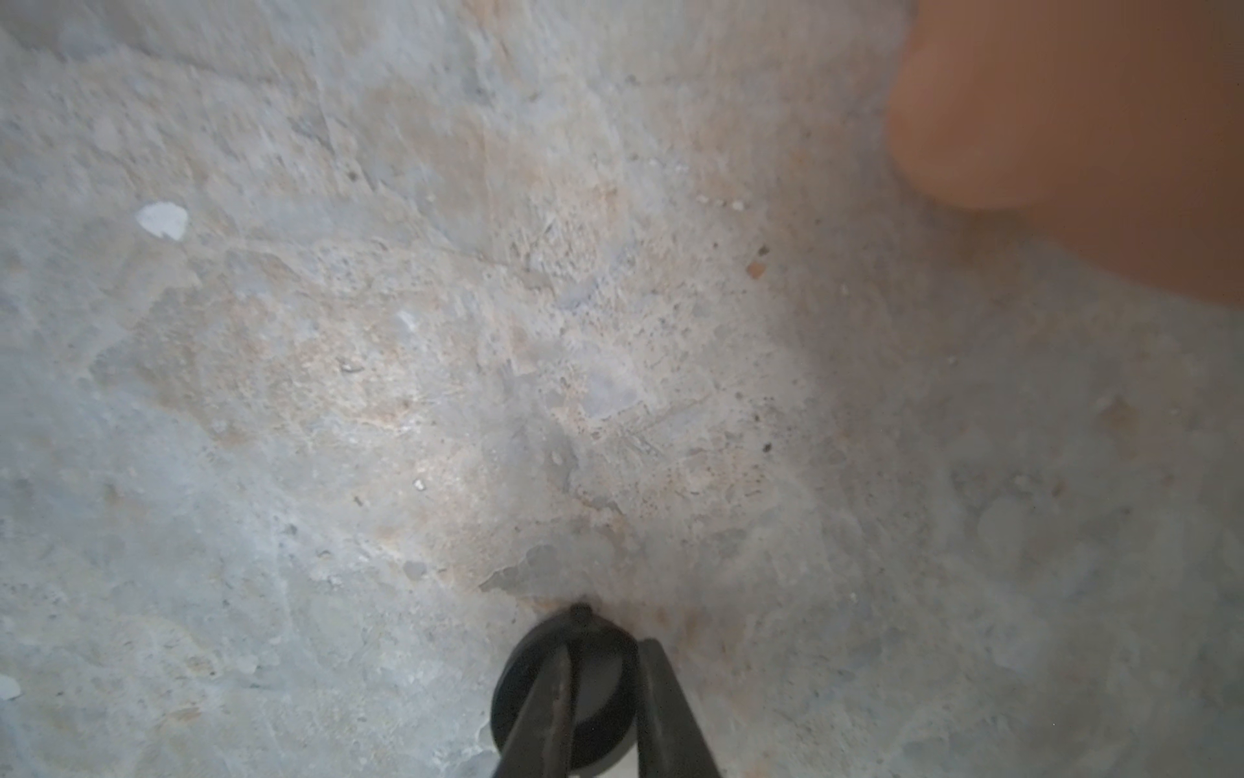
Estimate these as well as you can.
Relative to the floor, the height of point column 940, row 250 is 0.0 centimeters.
